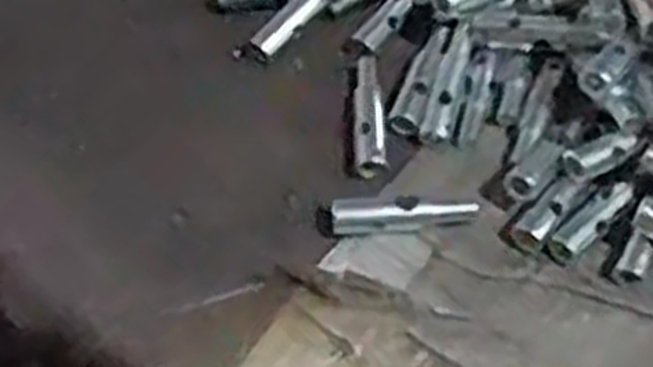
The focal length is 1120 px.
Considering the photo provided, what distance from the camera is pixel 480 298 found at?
1.197 ft

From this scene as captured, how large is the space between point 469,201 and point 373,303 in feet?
0.171

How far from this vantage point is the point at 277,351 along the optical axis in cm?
36.1

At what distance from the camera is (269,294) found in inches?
14.68

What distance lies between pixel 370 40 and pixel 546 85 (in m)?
0.070

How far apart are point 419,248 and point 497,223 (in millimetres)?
29

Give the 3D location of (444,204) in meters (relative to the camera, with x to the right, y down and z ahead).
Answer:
(0.041, 0.007, 0.385)

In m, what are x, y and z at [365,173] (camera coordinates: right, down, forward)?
(0.014, -0.003, 0.399)

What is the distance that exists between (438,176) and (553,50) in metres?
0.067

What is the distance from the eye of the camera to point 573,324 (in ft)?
1.191

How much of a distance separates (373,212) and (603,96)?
9.0cm

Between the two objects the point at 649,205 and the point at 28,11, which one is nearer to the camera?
the point at 649,205

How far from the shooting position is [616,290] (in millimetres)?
369

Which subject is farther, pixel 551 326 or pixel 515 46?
pixel 515 46

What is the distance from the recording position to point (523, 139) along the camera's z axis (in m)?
0.408

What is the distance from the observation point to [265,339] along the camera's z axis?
363 millimetres

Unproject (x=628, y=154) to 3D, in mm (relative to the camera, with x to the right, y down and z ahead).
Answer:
(105, -10, 384)

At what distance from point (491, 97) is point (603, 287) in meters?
0.087

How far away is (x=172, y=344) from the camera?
14.50 inches

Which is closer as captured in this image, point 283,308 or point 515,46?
point 283,308

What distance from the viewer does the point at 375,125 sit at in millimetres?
405
